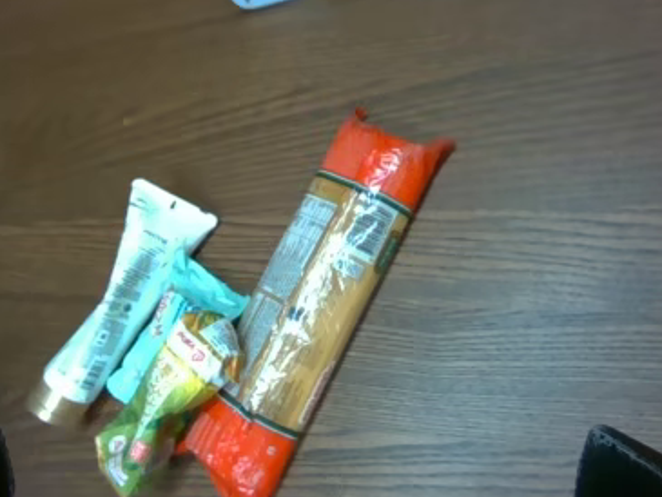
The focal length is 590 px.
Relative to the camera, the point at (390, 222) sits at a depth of 43.0 cm.
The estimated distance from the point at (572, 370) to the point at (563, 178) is 13.5 cm.
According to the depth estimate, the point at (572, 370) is 39.1 cm from the camera.
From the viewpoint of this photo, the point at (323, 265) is 42.6 cm away.
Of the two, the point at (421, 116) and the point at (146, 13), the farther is the point at (146, 13).
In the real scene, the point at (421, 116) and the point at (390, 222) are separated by 10.3 cm, point to point.
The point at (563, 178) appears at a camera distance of 42.8 cm.
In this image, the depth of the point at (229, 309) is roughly 46.3 cm.
